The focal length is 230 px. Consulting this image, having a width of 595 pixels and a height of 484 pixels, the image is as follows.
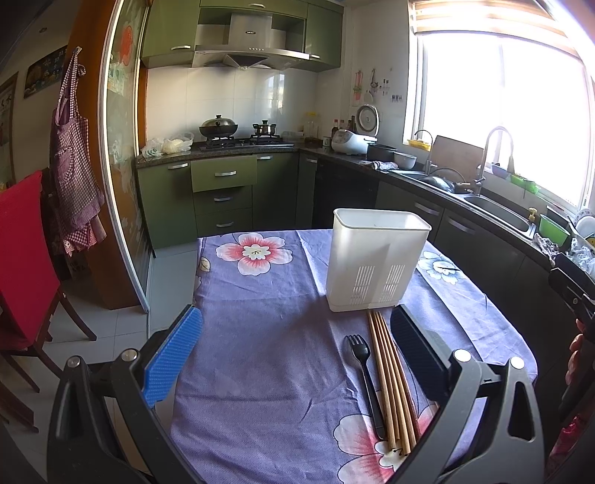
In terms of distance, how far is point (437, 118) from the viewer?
125.5 cm

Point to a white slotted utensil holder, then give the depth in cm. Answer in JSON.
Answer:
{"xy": [375, 260], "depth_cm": 31.0}

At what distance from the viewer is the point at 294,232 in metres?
0.598

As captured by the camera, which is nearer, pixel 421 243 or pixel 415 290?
pixel 421 243

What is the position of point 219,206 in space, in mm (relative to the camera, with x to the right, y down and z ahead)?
(-585, -290, 1690)

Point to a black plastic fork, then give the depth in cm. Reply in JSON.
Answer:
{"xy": [364, 372], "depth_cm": 26.1}

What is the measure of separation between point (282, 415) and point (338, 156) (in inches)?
57.86

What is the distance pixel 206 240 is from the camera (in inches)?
21.22

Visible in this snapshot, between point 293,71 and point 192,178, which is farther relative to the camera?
point 293,71

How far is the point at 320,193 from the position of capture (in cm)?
162.8

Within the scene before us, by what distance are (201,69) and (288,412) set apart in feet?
7.687

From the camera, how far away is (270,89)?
1.896 metres

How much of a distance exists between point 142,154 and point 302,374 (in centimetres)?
184.1

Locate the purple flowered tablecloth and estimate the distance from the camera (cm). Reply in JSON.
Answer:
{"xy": [267, 357], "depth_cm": 28.1}

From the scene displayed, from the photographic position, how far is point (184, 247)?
5.704 ft

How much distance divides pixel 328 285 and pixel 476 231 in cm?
71.1

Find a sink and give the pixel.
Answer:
(498, 212)

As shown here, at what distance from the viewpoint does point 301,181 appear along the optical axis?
1.847 meters

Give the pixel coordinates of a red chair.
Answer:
[22,260]

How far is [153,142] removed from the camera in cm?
141.9

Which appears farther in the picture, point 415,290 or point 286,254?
point 286,254

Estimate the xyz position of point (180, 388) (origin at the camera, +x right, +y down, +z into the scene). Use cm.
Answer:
(-14.5, 18.2, 22.1)

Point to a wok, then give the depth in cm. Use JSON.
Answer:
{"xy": [219, 128], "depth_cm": 153.9}
